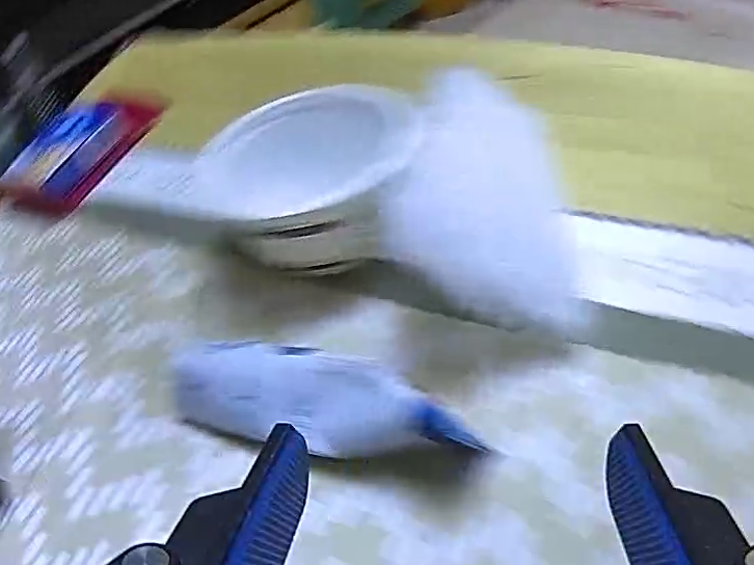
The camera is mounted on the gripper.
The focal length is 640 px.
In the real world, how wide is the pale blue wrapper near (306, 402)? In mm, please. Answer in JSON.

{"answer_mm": 36}

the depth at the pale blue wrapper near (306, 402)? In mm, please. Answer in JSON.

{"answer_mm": 206}

